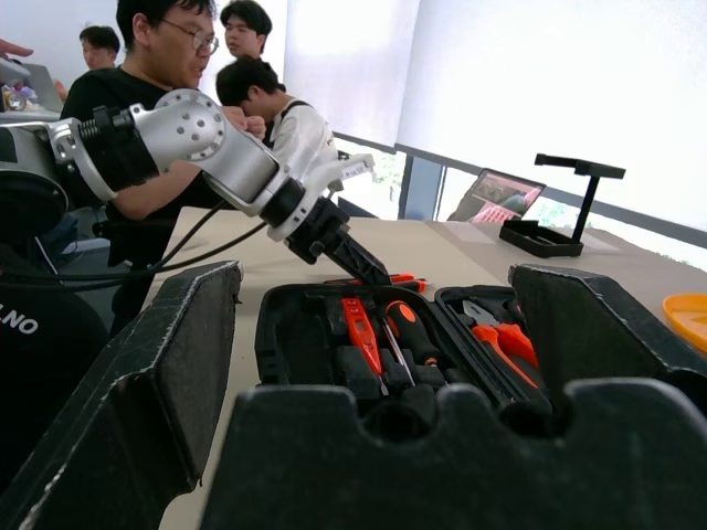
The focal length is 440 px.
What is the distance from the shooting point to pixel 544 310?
0.091 metres

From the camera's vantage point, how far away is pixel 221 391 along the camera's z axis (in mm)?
83

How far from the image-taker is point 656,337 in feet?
0.203

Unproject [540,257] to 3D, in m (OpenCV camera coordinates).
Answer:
(0.282, -0.004, 0.652)

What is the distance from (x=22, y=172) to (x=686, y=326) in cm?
59.0

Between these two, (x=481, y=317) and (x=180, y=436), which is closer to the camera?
(x=180, y=436)

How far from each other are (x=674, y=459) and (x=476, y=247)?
25.07 inches

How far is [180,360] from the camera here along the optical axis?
64mm

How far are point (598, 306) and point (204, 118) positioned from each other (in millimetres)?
324

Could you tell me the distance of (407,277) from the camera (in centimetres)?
47.2

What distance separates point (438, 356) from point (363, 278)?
0.121 m

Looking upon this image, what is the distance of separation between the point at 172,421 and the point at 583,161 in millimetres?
739

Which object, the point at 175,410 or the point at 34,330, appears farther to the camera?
the point at 34,330

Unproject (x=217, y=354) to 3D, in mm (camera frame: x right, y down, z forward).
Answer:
(-24, 17, 81)

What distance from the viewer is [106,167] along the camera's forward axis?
0.319 meters

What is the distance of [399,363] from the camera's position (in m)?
0.300

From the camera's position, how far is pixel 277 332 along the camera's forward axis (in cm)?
32.6

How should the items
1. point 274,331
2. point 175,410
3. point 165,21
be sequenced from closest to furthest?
point 175,410
point 274,331
point 165,21

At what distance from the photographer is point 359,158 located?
39.6cm

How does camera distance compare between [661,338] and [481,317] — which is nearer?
[661,338]

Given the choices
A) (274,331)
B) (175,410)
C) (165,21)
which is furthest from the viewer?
(165,21)

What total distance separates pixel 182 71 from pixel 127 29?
0.415 ft

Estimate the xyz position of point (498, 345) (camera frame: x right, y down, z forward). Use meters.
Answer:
(0.116, 0.066, 0.344)
